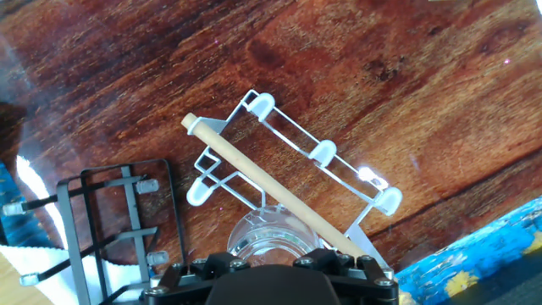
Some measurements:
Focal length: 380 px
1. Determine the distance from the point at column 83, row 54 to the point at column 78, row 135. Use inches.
The 3D distance between the point at column 83, row 54 and the point at column 78, row 135 comes to 4.5 inches.
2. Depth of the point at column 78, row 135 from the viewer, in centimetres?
The point at column 78, row 135 is at a depth of 54.7 centimetres.
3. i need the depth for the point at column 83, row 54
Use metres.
The distance from the camera to the point at column 83, row 54 is 0.536 metres.
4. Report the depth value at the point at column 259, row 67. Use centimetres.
The distance between the lens and the point at column 259, row 67 is 53.4 centimetres.
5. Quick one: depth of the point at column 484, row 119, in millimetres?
Measured from the camera, the point at column 484, row 119 is 533 millimetres away.
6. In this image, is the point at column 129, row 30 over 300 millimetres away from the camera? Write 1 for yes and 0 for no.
1
